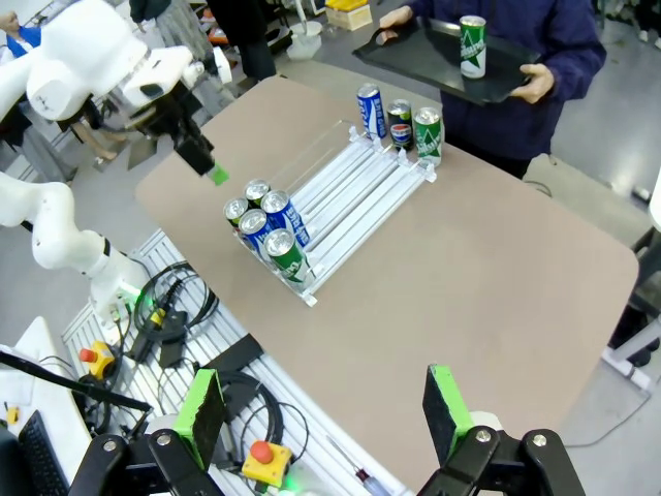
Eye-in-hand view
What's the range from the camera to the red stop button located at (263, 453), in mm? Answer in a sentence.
In camera coordinates, the red stop button located at (263, 453) has a depth of 617 millimeters.
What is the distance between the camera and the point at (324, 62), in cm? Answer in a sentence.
From where the picture was taken, the point at (324, 62) is about 274.2 centimeters away.
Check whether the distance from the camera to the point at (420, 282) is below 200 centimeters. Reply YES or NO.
YES
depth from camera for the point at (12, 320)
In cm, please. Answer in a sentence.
The point at (12, 320) lies at roughly 225.6 centimeters from the camera.
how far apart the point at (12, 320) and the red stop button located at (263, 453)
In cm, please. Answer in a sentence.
From the point at (12, 320) to the red stop button located at (263, 453) it is 299.2 centimeters.
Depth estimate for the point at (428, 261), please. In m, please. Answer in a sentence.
In camera coordinates, the point at (428, 261) has a depth of 0.677 meters.
